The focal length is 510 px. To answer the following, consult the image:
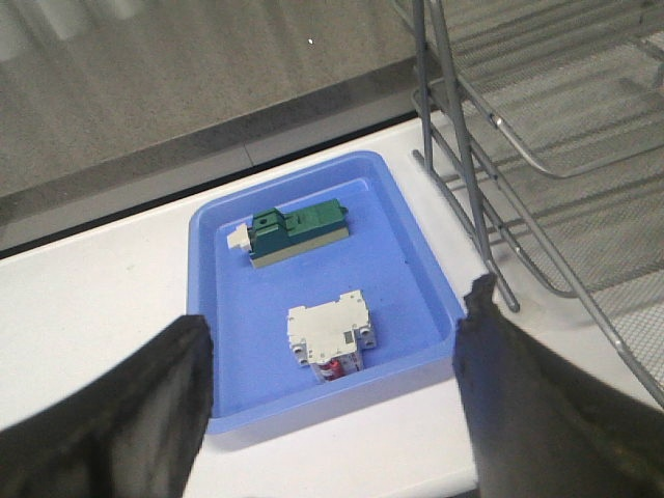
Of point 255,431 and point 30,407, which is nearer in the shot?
point 255,431

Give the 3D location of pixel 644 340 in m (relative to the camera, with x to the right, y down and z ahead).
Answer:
(0.255, 0.094, 0.419)

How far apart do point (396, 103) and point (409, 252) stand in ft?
0.916

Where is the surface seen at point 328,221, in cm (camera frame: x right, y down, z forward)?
(-0.5, -0.5, 58.3)

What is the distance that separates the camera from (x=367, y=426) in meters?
0.426

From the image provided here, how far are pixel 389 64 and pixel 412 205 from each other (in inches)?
8.12

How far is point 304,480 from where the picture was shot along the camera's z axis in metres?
0.408

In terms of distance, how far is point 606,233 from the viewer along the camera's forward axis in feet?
1.638

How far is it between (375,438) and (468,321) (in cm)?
34.0

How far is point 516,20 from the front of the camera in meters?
0.547

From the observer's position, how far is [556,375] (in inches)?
3.21

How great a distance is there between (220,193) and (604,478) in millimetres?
705

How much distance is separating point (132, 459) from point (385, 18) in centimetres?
82.2

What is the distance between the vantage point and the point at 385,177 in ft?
2.035

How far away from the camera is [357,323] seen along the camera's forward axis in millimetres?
459

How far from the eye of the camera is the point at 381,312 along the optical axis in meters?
0.506

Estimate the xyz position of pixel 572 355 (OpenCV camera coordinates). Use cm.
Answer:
(20.2, 10.9, 43.4)

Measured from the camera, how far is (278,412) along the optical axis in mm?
424

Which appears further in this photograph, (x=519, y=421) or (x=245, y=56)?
(x=245, y=56)

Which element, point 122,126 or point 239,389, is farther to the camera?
point 122,126

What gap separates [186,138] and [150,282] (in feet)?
0.657

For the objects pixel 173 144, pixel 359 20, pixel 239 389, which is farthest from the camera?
pixel 359 20

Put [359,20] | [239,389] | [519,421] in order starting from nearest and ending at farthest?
[519,421] → [239,389] → [359,20]
